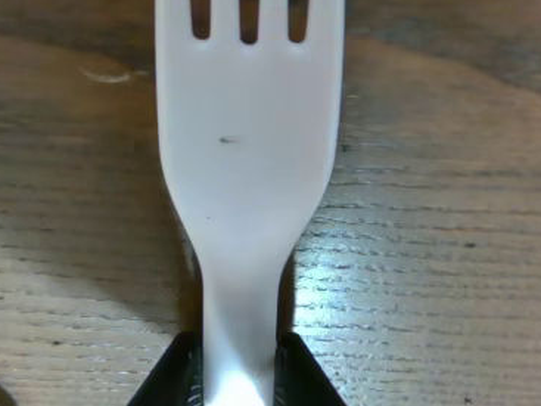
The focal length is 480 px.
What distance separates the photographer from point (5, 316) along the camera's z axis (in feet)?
0.298

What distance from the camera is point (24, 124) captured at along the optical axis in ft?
0.231

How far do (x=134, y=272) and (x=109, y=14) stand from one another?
0.046 metres

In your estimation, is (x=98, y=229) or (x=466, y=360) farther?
(x=466, y=360)

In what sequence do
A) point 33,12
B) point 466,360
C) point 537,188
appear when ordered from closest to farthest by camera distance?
point 33,12, point 537,188, point 466,360

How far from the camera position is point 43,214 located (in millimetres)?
79

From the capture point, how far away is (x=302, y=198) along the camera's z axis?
80mm

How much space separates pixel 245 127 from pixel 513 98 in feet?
0.136

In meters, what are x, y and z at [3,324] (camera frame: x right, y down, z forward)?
(-0.053, 0.024, 0.092)

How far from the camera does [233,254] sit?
86 millimetres

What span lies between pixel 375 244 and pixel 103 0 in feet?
0.197

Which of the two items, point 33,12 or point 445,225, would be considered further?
point 445,225

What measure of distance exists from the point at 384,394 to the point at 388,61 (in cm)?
7.7

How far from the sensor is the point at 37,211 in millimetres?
79

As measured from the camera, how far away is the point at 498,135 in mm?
79

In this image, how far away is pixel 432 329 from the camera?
102 mm

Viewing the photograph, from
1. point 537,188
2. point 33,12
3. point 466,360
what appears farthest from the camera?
point 466,360

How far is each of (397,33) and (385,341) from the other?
0.063 metres

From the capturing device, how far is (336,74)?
70 millimetres

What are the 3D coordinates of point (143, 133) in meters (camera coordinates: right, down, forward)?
(-0.020, -0.011, 0.073)

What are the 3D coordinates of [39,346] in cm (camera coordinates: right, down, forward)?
(-4.8, 3.0, 9.6)

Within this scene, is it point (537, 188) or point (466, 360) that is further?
point (466, 360)

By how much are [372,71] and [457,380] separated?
77 millimetres
